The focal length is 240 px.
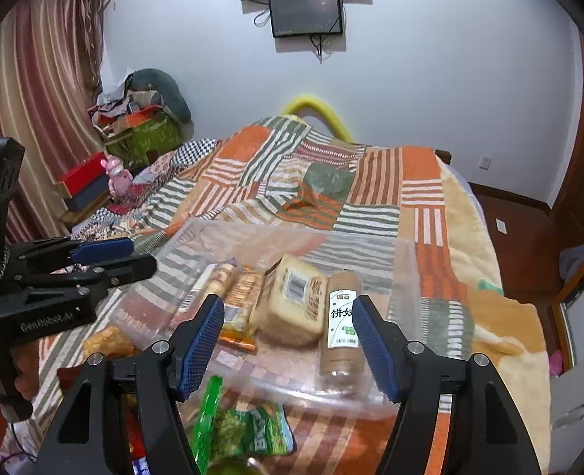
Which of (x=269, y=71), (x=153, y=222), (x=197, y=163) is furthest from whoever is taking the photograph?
(x=269, y=71)

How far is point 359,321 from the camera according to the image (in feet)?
0.34

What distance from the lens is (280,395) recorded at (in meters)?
0.12

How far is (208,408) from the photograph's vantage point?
13.3 cm

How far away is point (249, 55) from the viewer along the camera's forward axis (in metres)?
1.16

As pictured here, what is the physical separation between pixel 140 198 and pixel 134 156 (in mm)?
751

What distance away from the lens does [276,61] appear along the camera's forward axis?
1166 mm

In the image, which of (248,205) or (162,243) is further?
(248,205)

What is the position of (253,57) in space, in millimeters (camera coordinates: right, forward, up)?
(-230, 1165, 1111)

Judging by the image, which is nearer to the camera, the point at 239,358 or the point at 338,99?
the point at 239,358

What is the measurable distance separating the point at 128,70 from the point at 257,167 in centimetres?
164.8

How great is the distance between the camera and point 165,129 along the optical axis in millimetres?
1411

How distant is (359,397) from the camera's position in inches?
6.51

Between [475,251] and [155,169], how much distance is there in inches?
50.53

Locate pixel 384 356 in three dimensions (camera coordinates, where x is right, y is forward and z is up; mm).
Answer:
(34, 75, -43)

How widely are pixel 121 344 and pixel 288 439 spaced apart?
0.677 ft

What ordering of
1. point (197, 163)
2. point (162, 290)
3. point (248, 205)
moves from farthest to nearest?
1. point (197, 163)
2. point (248, 205)
3. point (162, 290)

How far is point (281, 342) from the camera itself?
214 mm

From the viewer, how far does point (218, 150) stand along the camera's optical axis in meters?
0.68

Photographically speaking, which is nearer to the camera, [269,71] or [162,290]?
[162,290]

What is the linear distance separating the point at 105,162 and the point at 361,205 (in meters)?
1.09

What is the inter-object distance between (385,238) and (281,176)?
0.37 metres

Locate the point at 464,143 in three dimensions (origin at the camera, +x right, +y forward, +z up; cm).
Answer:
(113.2, 119.2, 62.1)
